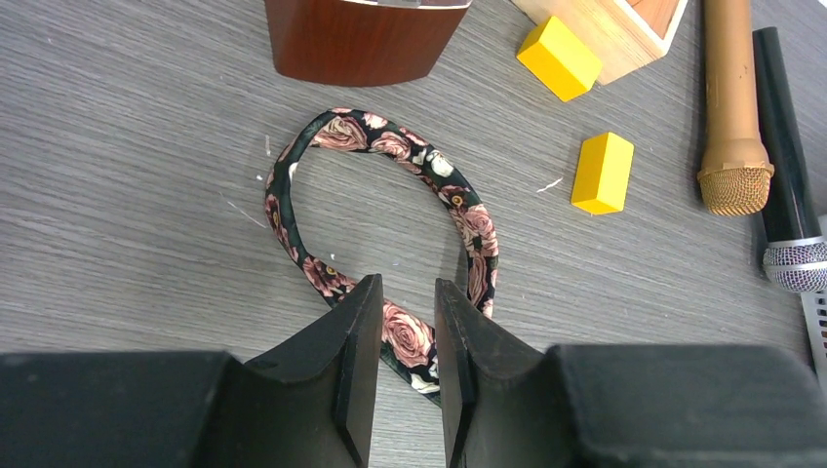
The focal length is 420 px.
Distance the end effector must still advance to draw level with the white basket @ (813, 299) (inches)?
5 inches
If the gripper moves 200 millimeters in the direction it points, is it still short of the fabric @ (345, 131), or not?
no
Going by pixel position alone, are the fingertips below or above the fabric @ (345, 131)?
below
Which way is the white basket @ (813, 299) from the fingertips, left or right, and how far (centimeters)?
right 38 centimeters
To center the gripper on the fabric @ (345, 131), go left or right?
left
